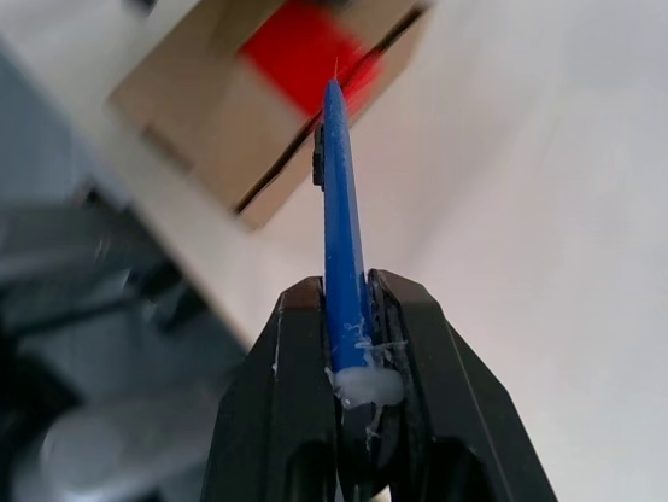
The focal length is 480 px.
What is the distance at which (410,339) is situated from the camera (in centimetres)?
6.8

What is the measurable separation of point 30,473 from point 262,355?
40.5 cm

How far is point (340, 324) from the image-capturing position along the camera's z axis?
73 mm

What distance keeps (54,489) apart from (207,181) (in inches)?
11.61

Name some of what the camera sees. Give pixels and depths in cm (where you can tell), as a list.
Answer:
- tape [304, 51]
- cutter [339, 202]: 9.6 cm

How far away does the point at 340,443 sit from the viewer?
6.2cm

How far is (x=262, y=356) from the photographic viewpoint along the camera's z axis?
6.6cm

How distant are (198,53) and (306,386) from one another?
219 millimetres

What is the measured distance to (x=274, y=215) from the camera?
0.279m

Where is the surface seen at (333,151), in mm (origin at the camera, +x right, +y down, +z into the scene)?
(0, -23, 108)

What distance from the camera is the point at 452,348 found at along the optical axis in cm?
6.8

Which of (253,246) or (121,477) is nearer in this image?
(253,246)

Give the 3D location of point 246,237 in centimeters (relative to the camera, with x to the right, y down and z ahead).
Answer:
(-5.1, -0.8, 28.0)

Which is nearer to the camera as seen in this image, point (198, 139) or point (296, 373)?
point (296, 373)

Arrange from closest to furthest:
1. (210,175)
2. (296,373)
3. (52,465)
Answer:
(296,373)
(210,175)
(52,465)

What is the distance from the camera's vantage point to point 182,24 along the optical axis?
238 mm

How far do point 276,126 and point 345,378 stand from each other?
0.599ft

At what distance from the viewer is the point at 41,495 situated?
35.8cm
